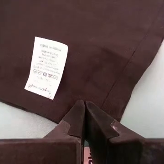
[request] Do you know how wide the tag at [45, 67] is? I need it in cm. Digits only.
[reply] 2.9
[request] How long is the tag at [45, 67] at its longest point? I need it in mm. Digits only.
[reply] 49
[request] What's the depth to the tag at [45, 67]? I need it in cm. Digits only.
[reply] 12.7
